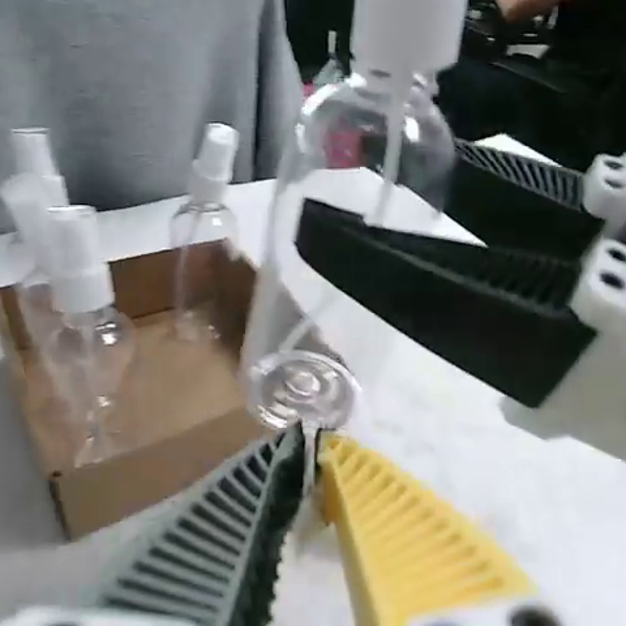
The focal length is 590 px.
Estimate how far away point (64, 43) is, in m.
0.441
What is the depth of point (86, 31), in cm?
44.6
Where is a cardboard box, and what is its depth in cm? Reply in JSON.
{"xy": [211, 427], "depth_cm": 29.9}
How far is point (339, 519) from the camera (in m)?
0.105
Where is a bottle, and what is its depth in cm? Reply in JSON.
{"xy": [202, 221], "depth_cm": 35.5}
